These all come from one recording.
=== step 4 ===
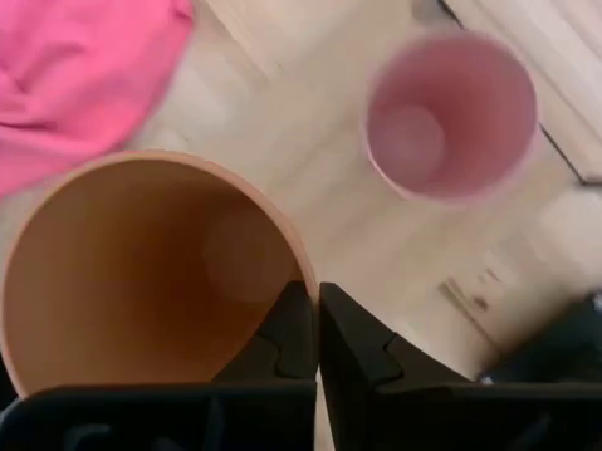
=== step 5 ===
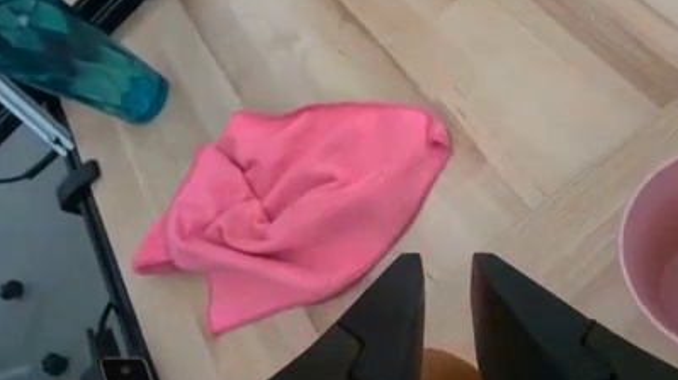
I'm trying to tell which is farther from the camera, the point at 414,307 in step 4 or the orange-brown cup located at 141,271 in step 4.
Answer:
It would be the point at 414,307 in step 4.
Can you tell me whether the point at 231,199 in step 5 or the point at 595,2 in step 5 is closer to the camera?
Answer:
The point at 595,2 in step 5 is closer.
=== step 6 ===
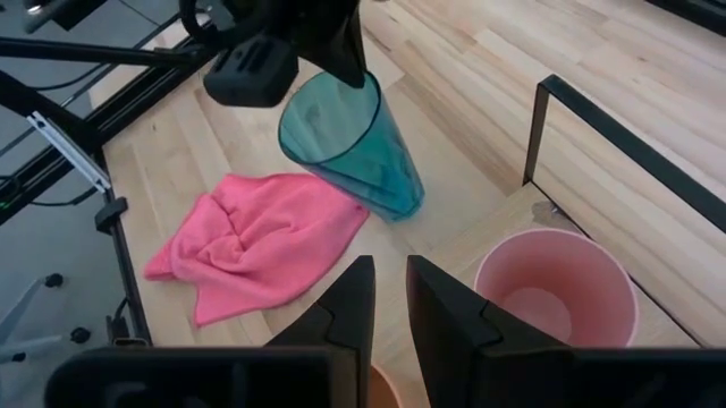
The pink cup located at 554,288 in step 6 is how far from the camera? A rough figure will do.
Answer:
Its depth is about 29 cm.
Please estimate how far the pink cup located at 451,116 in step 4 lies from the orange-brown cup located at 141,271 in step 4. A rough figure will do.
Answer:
I'd say 22 cm.
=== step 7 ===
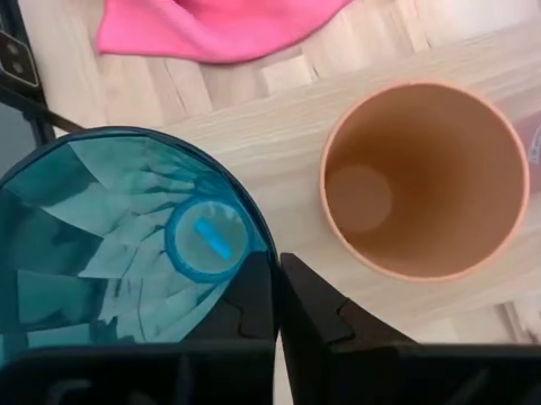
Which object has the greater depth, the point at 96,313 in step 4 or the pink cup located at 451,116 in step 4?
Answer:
The pink cup located at 451,116 in step 4, it's more distant.
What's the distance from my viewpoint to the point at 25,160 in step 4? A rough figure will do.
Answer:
The depth is 35 cm.
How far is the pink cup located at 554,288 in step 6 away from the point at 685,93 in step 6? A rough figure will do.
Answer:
The distance is about 27 cm.
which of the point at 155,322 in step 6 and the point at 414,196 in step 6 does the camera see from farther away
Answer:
The point at 155,322 in step 6 is further.
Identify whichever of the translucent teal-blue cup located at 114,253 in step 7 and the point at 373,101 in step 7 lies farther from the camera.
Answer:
The point at 373,101 in step 7 is deeper.
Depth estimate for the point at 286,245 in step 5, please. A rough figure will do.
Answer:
Close to 44 cm.
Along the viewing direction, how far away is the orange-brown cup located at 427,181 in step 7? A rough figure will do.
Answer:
Roughly 23 cm.
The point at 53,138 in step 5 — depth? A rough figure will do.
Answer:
67 cm or so.
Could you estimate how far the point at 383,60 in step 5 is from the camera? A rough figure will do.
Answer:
Somewhere near 48 cm.
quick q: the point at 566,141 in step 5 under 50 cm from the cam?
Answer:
yes
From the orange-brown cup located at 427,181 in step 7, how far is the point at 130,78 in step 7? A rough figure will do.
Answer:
Best guess: 27 cm.
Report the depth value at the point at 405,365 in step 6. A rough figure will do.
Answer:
Maybe 31 cm.
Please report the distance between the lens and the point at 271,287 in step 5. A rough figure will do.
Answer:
45 cm.
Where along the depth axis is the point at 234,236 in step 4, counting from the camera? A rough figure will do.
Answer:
Approximately 18 cm.
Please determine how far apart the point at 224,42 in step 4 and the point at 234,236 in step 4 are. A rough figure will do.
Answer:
It comes to 23 cm.
